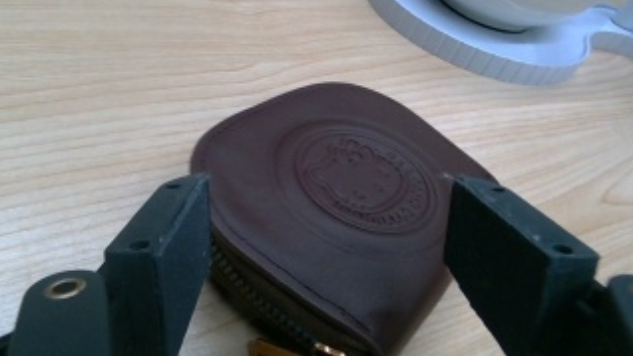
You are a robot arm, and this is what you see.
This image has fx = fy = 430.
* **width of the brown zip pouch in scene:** 8.4 cm
